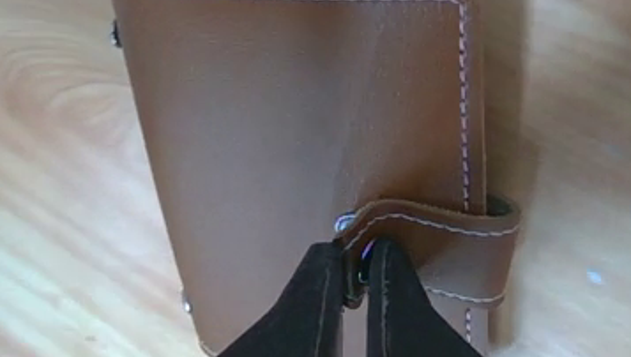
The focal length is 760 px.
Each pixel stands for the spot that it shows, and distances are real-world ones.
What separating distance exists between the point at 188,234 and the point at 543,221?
8.2cm

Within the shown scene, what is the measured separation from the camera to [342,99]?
14.0 centimetres

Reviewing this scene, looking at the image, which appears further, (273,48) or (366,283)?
(273,48)

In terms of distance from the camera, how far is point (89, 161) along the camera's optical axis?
0.691 ft

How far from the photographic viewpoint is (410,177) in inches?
5.63

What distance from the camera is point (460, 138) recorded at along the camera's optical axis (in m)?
0.14

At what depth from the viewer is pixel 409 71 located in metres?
0.13

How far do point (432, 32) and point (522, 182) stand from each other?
38mm

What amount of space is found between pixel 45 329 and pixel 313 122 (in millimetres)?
171

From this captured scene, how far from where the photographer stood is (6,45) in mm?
202

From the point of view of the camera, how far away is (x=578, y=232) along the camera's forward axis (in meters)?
0.15

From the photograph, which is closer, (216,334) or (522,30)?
(522,30)

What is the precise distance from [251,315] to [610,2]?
0.11 meters

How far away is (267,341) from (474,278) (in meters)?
0.06

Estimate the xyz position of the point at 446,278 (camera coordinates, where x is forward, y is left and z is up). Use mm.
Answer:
(145, -25, -19)

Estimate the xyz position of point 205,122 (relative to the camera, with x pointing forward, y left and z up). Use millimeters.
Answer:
(158, 22, 12)

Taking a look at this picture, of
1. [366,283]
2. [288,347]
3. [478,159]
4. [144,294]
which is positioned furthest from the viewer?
[144,294]

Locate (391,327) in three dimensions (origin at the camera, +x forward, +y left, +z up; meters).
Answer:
(0.096, -0.010, -0.019)

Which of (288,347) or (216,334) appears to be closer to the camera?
(288,347)

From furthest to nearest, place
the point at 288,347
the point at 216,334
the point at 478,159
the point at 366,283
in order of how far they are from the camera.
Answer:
the point at 216,334
the point at 478,159
the point at 366,283
the point at 288,347

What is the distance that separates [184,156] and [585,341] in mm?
95

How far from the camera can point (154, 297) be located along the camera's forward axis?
0.754 feet

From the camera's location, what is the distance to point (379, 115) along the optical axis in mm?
139
